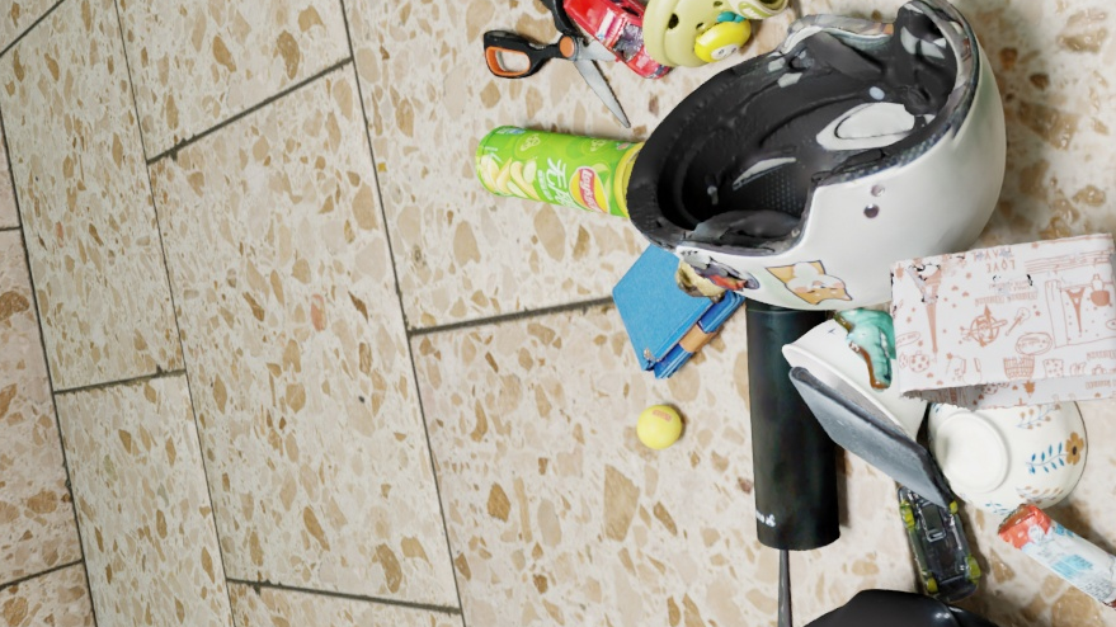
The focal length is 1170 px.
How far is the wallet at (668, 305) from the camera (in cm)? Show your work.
Edge pixels: (729, 292), (655, 377)
Physical size across the line of sight ~ 10.0 cm
Size in pixels = sqrt((729 - 655)**2 + (377 - 292)**2) = 113 px
Depth = focal length * physical size / size in pixels = 1170 * 10.0 / 113 = 103.5 cm
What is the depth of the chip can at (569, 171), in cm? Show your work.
Edge pixels: (475, 152), (629, 180)
Physical size across the line of sight ~ 14.5 cm
Size in pixels = sqrt((629 - 475)**2 + (180 - 152)**2) = 157 px
Depth = focal length * physical size / size in pixels = 1170 * 14.5 / 157 = 108.1 cm
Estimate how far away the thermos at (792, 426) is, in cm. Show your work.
Edge pixels: (787, 308), (800, 550)
Physical size across the line of sight ~ 19.6 cm
Size in pixels = sqrt((800 - 787)**2 + (550 - 308)**2) = 242 px
Depth = focal length * physical size / size in pixels = 1170 * 19.6 / 242 = 94.8 cm
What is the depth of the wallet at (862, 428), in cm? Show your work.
Edge pixels: (798, 391), (949, 488)
Physical size across the line of sight ~ 12.9 cm
Size in pixels = sqrt((949 - 798)**2 + (488 - 391)**2) = 179 px
Depth = focal length * physical size / size in pixels = 1170 * 12.9 / 179 = 84.3 cm
